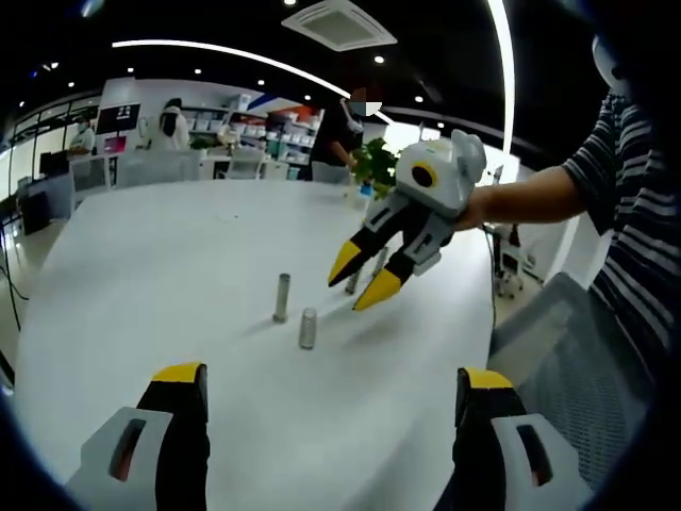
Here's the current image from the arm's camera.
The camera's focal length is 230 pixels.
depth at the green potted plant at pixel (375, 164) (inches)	35
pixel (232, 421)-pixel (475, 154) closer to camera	pixel (232, 421)
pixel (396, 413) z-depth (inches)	6
